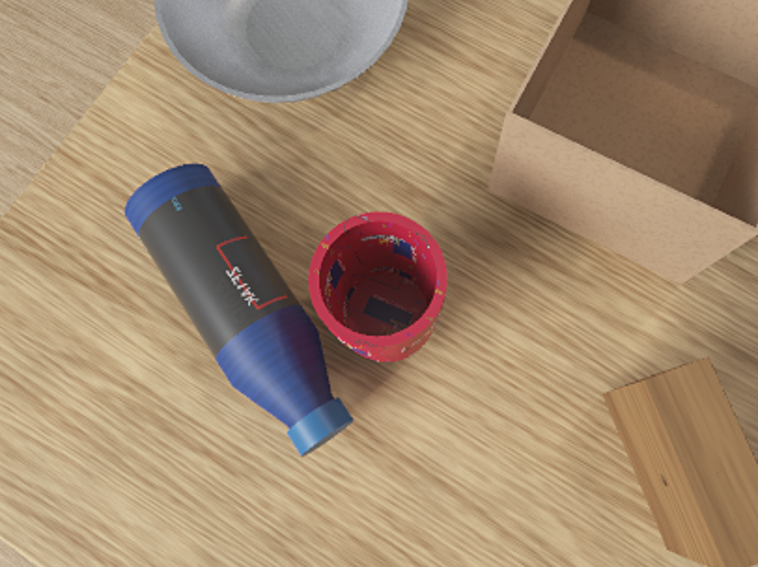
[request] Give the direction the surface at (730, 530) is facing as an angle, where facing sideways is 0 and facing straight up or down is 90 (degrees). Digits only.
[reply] 90
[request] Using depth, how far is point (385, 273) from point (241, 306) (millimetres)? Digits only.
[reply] 84
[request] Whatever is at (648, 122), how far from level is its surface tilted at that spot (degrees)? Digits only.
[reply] 0
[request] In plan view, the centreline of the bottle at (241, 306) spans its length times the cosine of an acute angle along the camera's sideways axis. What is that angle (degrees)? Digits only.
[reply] 56
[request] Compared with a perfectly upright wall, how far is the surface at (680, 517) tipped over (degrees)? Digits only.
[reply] 0
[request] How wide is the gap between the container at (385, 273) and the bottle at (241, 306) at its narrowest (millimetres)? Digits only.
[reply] 8
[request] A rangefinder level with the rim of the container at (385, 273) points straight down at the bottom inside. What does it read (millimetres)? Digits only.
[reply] 84
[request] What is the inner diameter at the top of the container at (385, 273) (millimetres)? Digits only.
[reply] 50
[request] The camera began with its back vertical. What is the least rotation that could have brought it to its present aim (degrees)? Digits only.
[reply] 77
